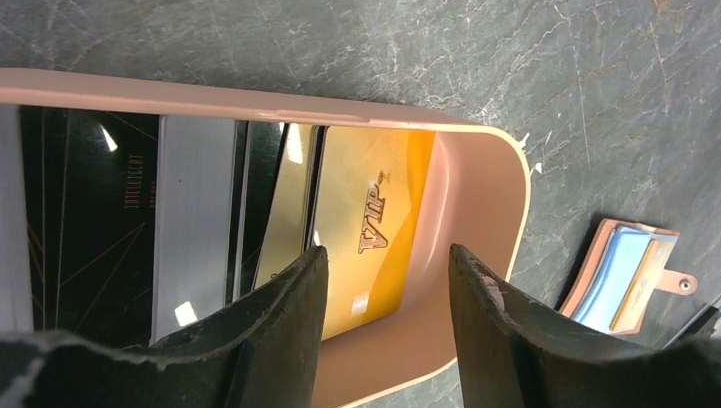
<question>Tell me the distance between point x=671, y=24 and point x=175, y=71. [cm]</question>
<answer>roughly 29.2 cm</answer>
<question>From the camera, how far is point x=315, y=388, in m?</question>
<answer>roughly 0.157 m</answer>
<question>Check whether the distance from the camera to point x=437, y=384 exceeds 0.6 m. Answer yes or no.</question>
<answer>no</answer>
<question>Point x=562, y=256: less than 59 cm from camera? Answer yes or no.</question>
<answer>yes</answer>
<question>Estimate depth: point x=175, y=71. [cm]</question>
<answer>roughly 12.5 cm</answer>
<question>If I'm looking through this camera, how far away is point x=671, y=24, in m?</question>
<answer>roughly 0.257 m</answer>
